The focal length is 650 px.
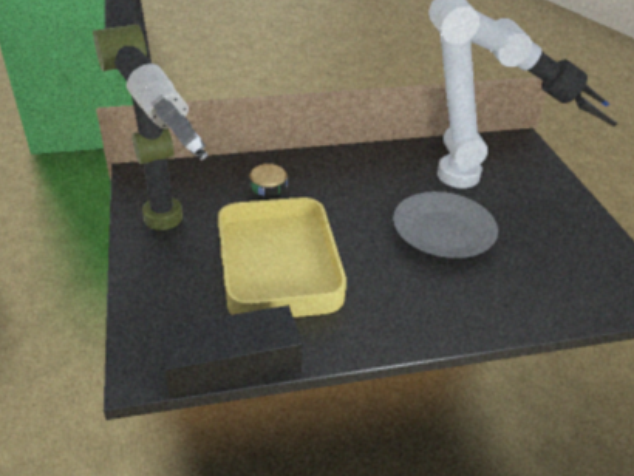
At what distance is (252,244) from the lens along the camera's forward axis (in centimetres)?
134.6

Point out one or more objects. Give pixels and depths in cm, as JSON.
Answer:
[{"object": "tray", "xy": [280, 257], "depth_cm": 132.1}, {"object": "can", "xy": [268, 180], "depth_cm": 146.8}, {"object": "plate", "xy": [446, 224], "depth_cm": 142.2}]

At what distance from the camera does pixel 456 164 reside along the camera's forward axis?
152.0 centimetres

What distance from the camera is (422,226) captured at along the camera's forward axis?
141.5cm

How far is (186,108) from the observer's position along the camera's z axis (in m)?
0.980

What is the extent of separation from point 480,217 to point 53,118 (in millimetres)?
1837

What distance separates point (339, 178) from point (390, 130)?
0.228 metres

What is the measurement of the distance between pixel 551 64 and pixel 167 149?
0.859 metres

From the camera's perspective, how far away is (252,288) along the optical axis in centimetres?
125.1

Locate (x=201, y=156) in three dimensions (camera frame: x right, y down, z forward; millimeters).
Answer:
(-167, -118, 939)

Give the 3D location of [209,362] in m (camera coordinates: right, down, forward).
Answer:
(-0.169, 0.196, 1.024)

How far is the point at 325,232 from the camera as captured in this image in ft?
4.436

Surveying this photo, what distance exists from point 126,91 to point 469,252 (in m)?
1.715

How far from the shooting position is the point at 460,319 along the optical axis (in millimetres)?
1218

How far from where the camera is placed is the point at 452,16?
1254mm
